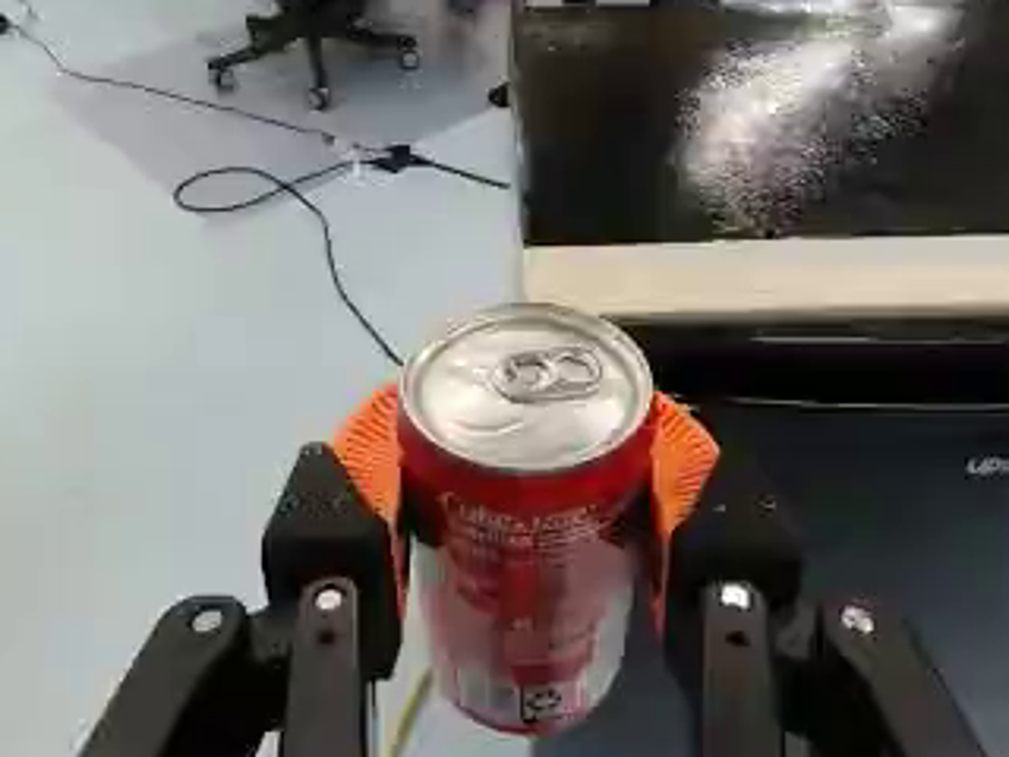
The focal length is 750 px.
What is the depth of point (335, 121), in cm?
214.9
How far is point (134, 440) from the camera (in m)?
1.266
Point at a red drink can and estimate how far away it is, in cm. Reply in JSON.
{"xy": [537, 600], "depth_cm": 16.8}
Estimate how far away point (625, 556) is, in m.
0.174
